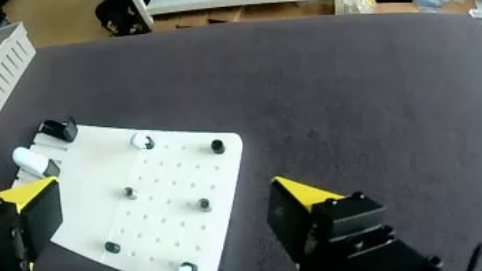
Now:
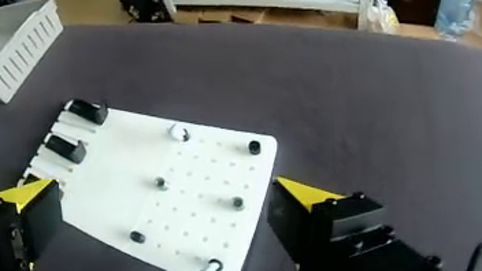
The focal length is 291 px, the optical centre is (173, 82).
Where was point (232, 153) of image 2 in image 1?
[196, 155]
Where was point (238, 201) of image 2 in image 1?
[205, 203]
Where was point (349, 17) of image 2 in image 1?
[326, 4]
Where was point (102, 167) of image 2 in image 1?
[74, 183]
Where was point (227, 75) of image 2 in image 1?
[190, 78]
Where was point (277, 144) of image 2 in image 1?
[242, 140]
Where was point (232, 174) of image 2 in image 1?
[197, 176]
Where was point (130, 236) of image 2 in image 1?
[105, 246]
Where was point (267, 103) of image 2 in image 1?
[230, 100]
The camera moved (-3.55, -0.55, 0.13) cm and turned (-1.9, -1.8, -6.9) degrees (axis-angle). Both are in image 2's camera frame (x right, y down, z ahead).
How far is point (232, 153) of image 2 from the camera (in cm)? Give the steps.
Match in image 1: (196, 155)
Lens distortion: small
Corrected for the turn = (196, 155) rotated by (1.9, 1.8, 6.9) degrees = (197, 148)
Shift in x = 197 - 232 = -35 px
Pixels from centre = 197 - 173 = 24 px
Depth = (focal length × move right - pixels from centre × move ahead) / shift = (291 × (-3.55) - 24 × 0.13) / (-35) = (-1033.05 - 3.12) / (-35) = -1036.17 / (-35) = 29.6 cm
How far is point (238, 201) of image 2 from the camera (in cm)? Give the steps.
Match in image 1: (205, 203)
Lens distortion: too large to triangulate
Estimated depth ≈ 24.1 cm
